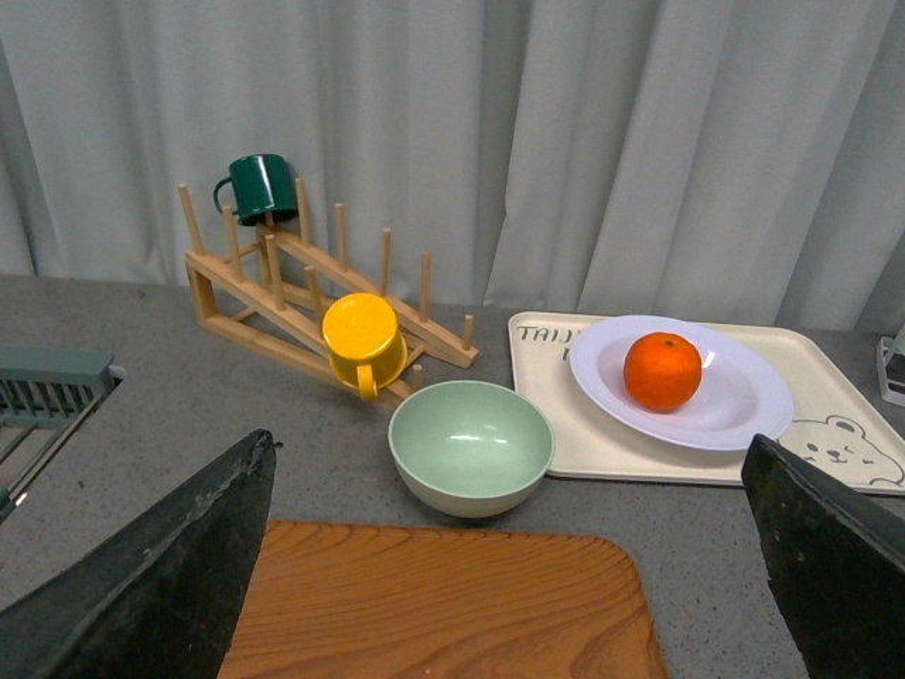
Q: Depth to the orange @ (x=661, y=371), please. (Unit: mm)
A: Close to 542 millimeters.
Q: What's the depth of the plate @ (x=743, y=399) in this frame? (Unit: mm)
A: Somewhere near 606 millimeters.
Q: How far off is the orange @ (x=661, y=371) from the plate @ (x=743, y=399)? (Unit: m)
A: That's roughly 0.134 meters.
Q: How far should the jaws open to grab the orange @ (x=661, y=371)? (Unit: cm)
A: Approximately 7.3 centimeters.
